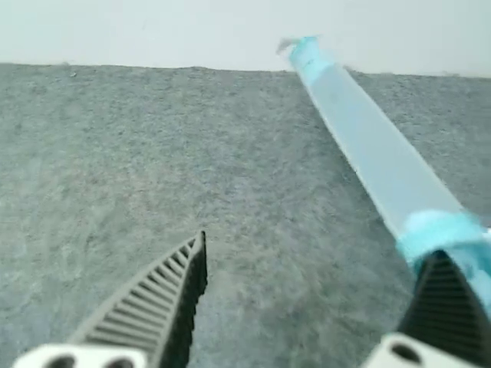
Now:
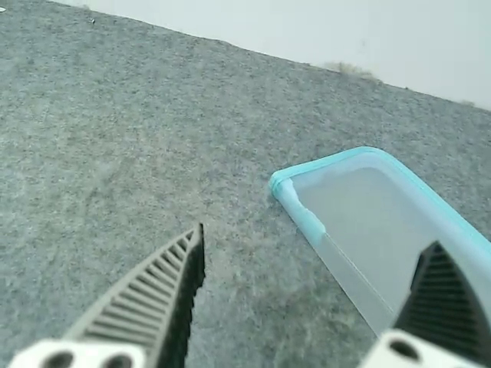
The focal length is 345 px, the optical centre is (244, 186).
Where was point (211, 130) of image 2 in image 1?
[198, 154]
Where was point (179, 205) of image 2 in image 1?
[176, 233]
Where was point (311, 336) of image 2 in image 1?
[326, 340]
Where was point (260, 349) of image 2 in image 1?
[275, 363]
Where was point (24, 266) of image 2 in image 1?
[31, 322]
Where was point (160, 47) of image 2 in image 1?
[139, 86]
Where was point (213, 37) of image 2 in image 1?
[189, 65]
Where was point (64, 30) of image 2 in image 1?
[48, 89]
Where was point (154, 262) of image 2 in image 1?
on the gripper
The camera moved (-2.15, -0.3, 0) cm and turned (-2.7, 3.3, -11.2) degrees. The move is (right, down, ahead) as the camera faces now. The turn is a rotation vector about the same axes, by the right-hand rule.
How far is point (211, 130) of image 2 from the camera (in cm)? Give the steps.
In image 1: (198, 154)
Lens distortion: small
With the camera's turn undone = (198, 154) rotated by (2.7, -3.3, 11.2) degrees = (186, 127)
Shift in x = 186 − 211 = -25 px
Pixels from centre = 186 − 244 = -58 px
Depth = (focal length × move right − pixels from centre × move ahead) ÷ shift = (345 × (-2.15) − (-58) × 0) ÷ (-25) = (-741.75 − 0) ÷ (-25) = -741.75 ÷ (-25) = 29.7 cm
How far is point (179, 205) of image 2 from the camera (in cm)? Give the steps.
In image 1: (176, 233)
Lens distortion: small
With the camera's turn undone = (176, 233) rotated by (2.7, -3.3, 11.2) degrees = (149, 201)
Shift in x = 149 − 179 = -30 px
Pixels from centre = 149 − 244 = -95 px
Depth = (focal length × move right − pixels from centre × move ahead) ÷ shift = (345 × (-2.15) − (-95) × 0) ÷ (-30) = (-741.75 − 0) ÷ (-30) = -741.75 ÷ (-30) = 24.7 cm
